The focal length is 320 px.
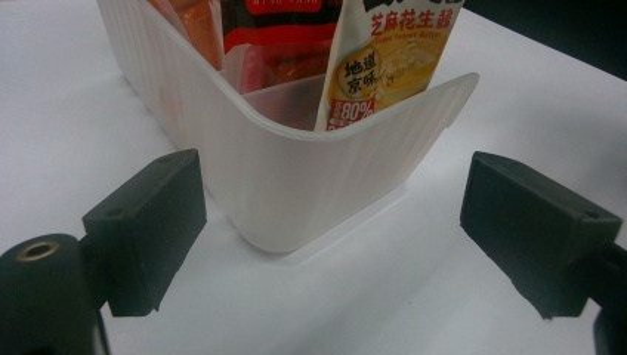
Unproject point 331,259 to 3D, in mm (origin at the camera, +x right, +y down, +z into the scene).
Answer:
(10, 45, 176)

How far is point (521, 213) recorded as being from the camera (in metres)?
0.07

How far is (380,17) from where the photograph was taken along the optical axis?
0.14 metres

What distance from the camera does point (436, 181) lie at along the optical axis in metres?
0.24

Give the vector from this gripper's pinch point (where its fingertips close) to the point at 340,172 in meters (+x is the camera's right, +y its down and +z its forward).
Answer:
(0.006, 0.002, 0.022)

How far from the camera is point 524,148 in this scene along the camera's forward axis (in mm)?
297

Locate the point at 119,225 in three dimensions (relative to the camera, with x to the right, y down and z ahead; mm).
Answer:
(-39, 10, 64)

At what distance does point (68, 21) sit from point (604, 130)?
0.56 meters

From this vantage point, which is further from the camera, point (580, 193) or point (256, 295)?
point (580, 193)

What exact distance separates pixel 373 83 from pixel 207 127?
8.3cm

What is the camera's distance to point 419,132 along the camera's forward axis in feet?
0.52

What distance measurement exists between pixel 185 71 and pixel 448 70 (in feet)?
1.14

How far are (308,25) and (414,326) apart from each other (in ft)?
0.53

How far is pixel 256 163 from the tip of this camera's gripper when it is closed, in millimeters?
27

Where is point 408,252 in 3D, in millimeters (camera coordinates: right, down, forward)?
(56, 44, 189)

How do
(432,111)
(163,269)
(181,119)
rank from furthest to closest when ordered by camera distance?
1. (181,119)
2. (432,111)
3. (163,269)

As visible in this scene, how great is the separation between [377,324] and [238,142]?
0.11m

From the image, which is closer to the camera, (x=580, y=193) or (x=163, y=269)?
(x=163, y=269)

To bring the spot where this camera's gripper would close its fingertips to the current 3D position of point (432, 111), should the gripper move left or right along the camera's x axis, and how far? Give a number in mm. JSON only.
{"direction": "right", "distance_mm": 50}

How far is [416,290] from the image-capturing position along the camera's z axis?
172mm

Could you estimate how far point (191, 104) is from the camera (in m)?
0.14

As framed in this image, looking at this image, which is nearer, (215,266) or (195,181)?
(195,181)

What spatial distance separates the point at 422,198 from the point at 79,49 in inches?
12.05

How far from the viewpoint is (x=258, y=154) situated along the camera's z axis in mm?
112

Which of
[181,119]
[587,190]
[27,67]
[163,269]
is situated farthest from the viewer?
[587,190]

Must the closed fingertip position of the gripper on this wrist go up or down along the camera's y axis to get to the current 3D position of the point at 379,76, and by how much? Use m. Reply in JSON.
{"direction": "up", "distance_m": 0.046}

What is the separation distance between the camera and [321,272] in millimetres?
169
